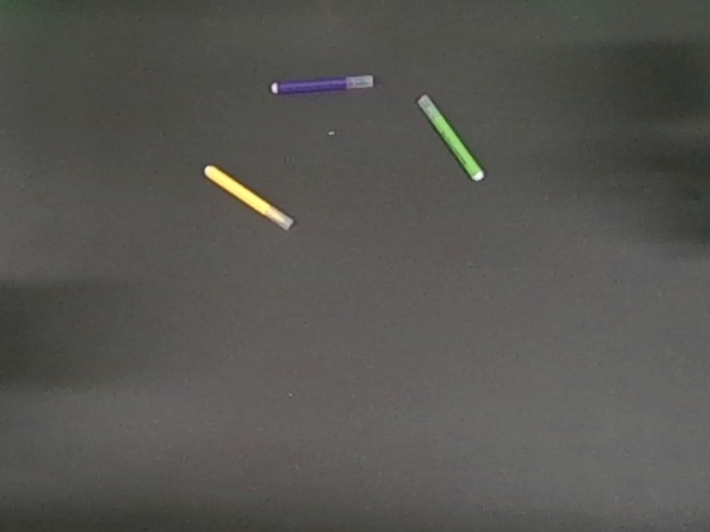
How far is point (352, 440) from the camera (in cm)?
102.3
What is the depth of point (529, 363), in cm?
104.1
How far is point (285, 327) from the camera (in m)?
1.071
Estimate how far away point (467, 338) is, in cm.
105.4
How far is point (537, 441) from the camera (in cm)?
101.2
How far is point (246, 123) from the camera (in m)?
1.168
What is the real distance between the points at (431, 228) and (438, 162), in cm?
9.0
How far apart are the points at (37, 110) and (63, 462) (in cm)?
45.5
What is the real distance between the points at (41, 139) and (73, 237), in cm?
14.4
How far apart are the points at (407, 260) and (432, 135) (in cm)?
17.2
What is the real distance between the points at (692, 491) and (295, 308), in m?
0.482
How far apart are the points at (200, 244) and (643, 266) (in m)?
0.535
